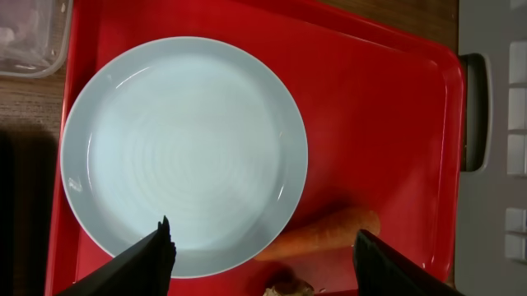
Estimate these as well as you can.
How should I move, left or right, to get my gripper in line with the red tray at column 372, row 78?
From what I can see, right.
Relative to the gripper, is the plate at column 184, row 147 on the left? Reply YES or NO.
YES
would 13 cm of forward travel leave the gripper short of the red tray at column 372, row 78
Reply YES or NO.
YES
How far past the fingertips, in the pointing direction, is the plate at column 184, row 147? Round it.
13 cm or so.
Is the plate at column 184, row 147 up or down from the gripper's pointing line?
You'd move down.
